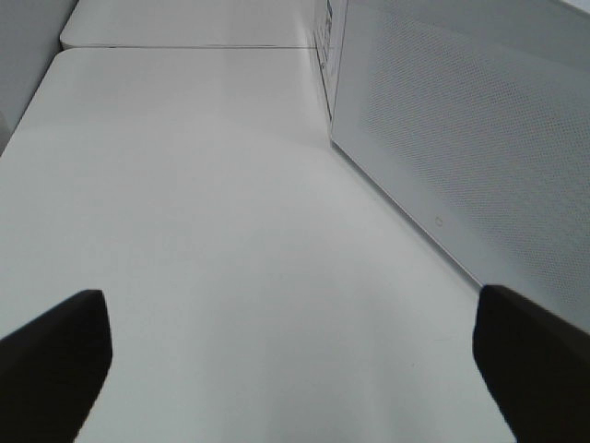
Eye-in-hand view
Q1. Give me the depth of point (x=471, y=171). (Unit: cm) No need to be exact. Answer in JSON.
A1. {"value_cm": 36}

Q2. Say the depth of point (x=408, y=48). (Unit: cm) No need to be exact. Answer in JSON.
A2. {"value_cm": 38}

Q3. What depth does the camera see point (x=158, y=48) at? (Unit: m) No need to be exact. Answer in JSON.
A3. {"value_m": 0.68}

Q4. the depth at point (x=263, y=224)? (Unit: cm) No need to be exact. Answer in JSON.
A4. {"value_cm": 46}

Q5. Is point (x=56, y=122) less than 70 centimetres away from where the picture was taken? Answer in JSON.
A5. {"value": true}

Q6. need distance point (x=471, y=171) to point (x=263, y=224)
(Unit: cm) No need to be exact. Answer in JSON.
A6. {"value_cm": 20}

